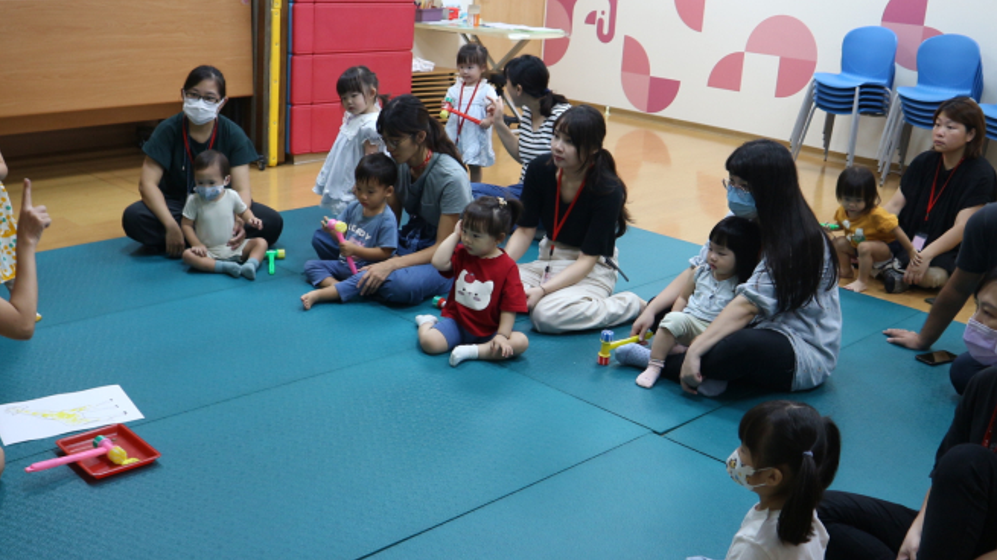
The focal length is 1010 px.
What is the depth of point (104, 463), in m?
2.980
